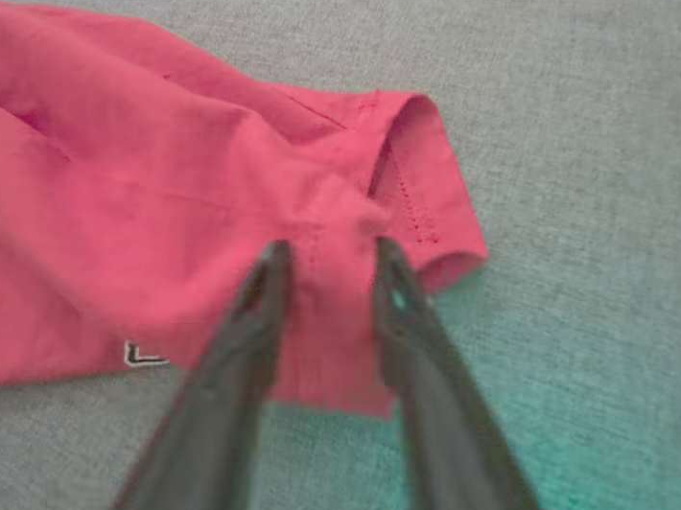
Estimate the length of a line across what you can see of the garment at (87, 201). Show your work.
True size ≈ 11.4 cm
Edges: (60, 377), (117, 16)
Apparent size = √((117 - 60)² + (377 - 16)²) = 365 px
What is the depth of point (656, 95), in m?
0.144
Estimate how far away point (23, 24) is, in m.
0.140
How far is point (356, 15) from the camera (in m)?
0.185
